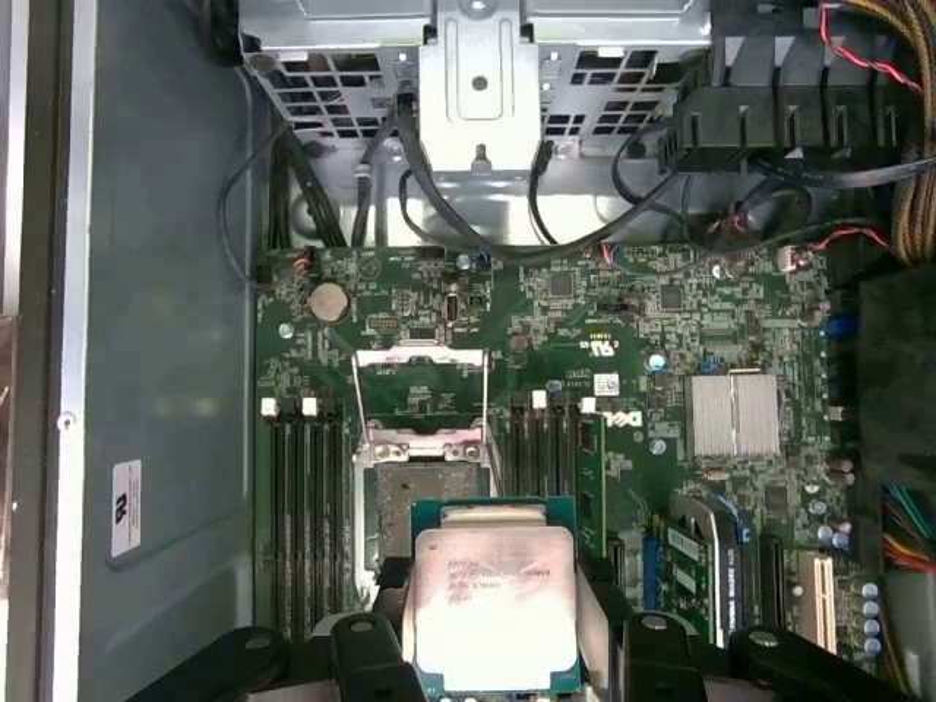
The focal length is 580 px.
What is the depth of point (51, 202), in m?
0.16
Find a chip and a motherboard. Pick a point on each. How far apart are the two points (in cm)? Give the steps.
Chip: at (560, 281), depth: about 30.8 cm
Motherboard: at (645, 386), depth: about 30.4 cm
Offset across the image: about 7.1 cm
Depth offset = 30.8 - 30.4 = 0.4 cm
Distance = sqrt(offset across the image^2 + depth offset^2) = sqrt(7.1^2 + 0.4^2) = 7.1 cm
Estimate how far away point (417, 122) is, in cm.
24.0
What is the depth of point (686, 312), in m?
0.31
